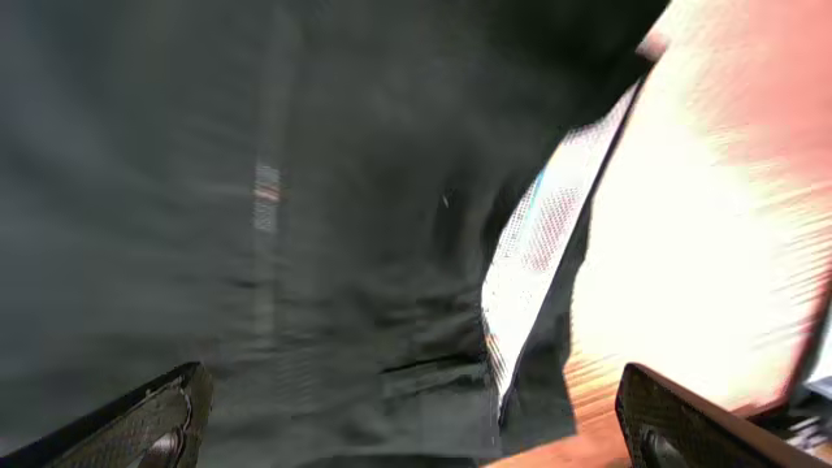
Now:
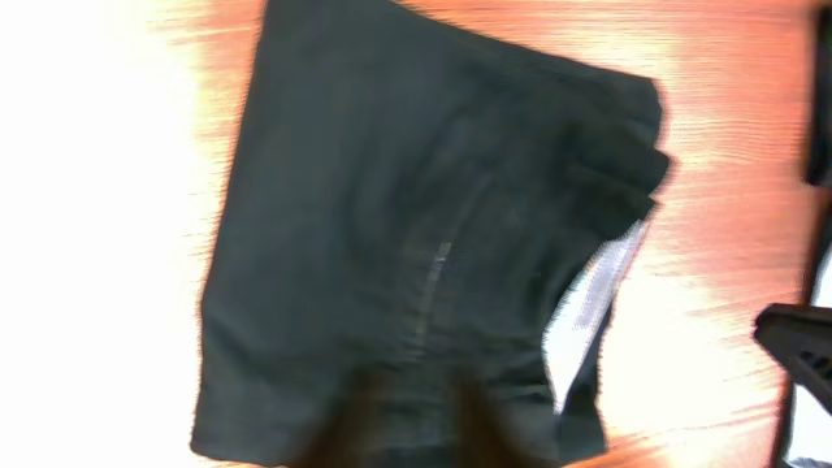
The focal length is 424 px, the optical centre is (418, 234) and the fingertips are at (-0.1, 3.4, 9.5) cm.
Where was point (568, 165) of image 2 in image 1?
out of view
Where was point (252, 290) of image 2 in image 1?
out of view
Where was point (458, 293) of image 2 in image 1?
[316, 243]
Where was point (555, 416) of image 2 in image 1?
[496, 399]
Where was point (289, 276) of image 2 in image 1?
out of view
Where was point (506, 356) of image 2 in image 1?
[416, 327]
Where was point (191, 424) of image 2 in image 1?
out of view
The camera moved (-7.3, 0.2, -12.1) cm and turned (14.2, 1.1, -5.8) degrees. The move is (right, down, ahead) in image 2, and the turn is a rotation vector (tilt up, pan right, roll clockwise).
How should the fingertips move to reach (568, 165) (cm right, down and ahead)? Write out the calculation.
Same point in image 1: out of view, so can't triangulate
Depth by eye ≈ 28.0 cm
Right of the camera = (x - centre x) × depth / focal length = (568 - 418) × 28.0 / 424 = 9.9 cm
Down from the camera = (y - centre y) × depth / focal length = (165 - 234) × 28.0 / 424 = -4.6 cm
From the fingertips = (right, down, depth) - fingertips = (9.9, -4.6, 28.0) - (-0.1, 3.4, 9.5) = (10.0, -8.0, 18.5) cm
Between the fingers? no
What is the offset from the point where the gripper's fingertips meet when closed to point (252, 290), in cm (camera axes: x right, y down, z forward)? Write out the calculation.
Same point in image 1: out of view, so can't triangulate
Depth by eye ≈ 25.3 cm
Right of the camera = (x - centre x) × depth / focal length = (252 - 418) × 25.3 / 424 = -9.9 cm
Down from the camera = (y - centre y) × depth / focal length = (290 - 234) × 25.3 / 424 = 3.3 cm
From the fingertips = (right, down, depth) - fingertips = (-9.9, 3.3, 25.3) - (-0.1, 3.4, 9.5) = (-9.8, -0.1, 15.8) cm
Between the fingers? no
